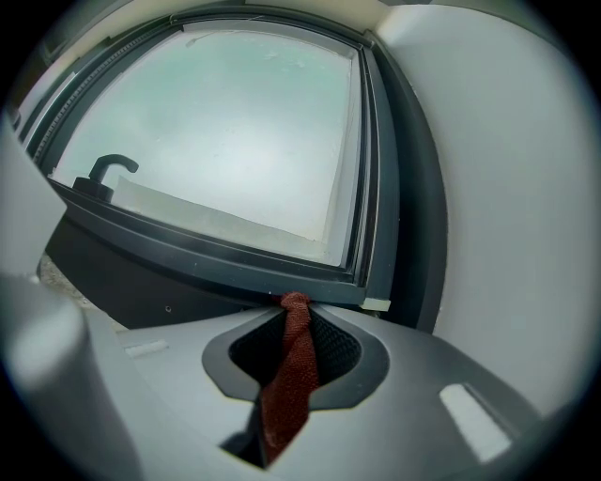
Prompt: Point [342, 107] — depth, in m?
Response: 0.247 m

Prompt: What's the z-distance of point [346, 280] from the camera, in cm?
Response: 13.0 cm

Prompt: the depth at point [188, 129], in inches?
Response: 6.2 in

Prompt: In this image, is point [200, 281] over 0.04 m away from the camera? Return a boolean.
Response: true

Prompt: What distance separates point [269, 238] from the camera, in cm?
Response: 18.0 cm

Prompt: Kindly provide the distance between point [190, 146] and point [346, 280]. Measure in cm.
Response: 27.4 cm

